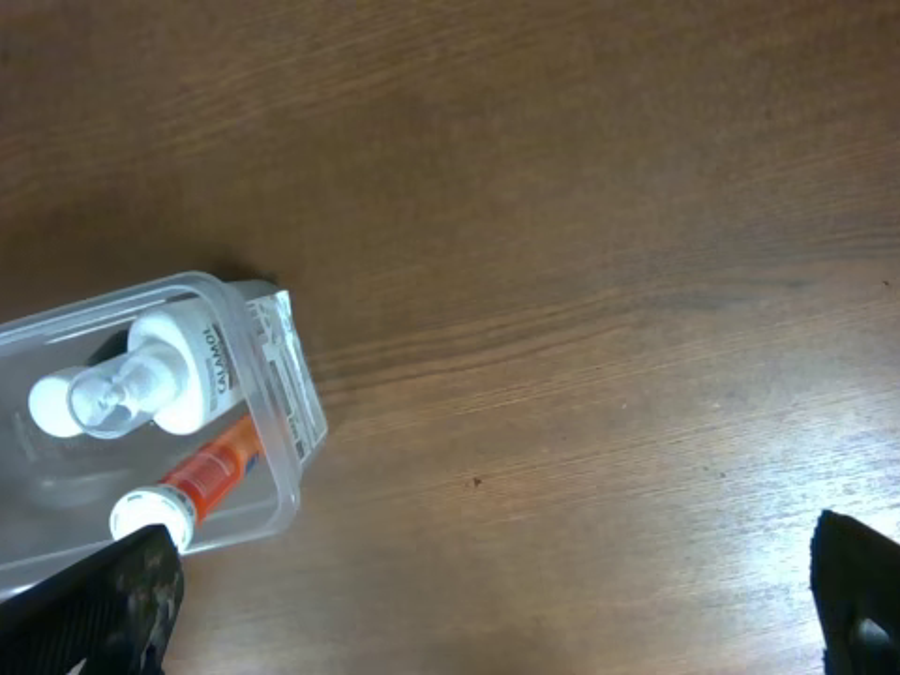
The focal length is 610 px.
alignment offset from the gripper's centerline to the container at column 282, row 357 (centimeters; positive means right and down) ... -10.6, 7.9
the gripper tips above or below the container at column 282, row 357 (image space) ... below
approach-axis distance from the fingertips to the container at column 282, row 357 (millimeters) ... 228
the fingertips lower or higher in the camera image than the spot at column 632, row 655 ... higher
